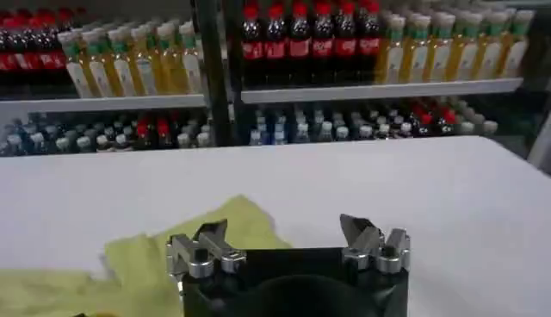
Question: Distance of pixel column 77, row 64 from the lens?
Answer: Looks like 34.6 inches.

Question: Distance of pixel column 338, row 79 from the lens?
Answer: Looks like 36.4 inches.

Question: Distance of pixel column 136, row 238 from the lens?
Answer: Looks like 11.4 inches.

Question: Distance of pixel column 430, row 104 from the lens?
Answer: Looks like 41.7 inches.

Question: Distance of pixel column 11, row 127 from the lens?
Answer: Looks like 44.3 inches.

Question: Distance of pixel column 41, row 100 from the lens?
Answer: Looks like 35.7 inches.

